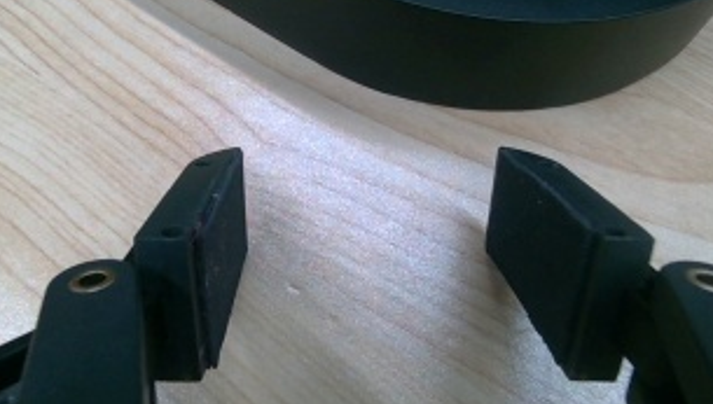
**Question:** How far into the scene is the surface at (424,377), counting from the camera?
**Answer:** around 9.8 centimeters

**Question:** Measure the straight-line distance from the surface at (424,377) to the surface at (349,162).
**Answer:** around 4.9 centimeters

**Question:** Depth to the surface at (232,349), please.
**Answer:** around 9.9 centimeters

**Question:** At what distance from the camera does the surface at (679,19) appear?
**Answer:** around 10.9 centimeters

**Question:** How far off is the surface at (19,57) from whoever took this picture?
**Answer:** around 12.9 centimeters

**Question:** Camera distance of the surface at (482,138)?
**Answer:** around 12.3 centimeters

